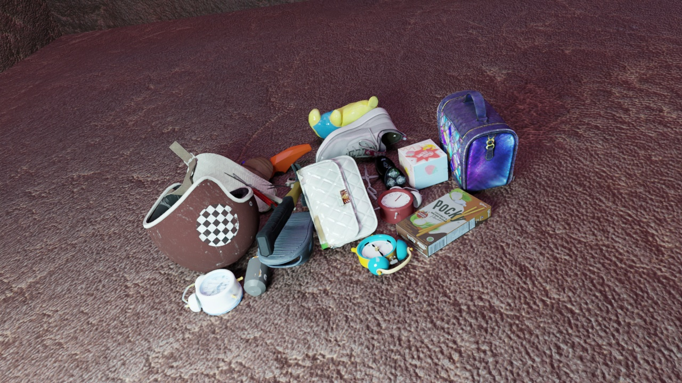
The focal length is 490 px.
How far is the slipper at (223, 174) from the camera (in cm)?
127.6
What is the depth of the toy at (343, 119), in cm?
144.6
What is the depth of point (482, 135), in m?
1.09
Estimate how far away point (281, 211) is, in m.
1.03
